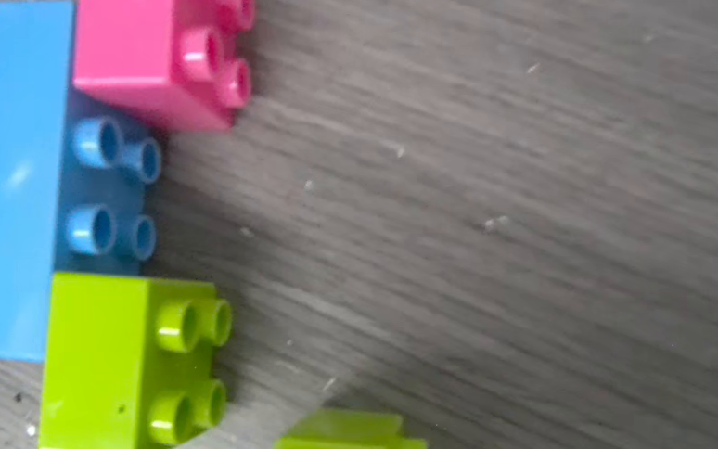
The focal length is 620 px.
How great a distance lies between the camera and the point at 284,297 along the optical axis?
136 mm

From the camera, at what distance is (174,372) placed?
0.372ft

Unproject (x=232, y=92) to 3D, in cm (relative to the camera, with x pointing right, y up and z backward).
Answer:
(-2.6, 2.5, -13.2)

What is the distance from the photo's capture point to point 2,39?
0.389 feet

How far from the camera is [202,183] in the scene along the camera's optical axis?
144 mm

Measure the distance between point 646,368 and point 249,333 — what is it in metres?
0.08

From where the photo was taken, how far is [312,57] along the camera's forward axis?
0.463 feet

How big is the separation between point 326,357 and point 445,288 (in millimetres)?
29

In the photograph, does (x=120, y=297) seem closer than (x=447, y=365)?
Yes

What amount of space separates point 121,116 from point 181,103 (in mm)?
15

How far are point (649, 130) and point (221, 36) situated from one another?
88mm

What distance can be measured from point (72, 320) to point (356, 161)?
0.207 ft

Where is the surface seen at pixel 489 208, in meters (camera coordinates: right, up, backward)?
(0.027, 0.003, -0.129)

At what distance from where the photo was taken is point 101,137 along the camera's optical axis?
121 millimetres

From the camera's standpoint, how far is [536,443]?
0.12 m

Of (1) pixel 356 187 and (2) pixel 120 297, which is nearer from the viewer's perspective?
(2) pixel 120 297

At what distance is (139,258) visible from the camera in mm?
135

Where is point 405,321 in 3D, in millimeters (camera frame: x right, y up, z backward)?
(10, -19, -130)

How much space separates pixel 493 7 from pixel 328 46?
0.04 m

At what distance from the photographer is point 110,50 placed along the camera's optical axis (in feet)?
0.38

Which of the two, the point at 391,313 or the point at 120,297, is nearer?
the point at 120,297
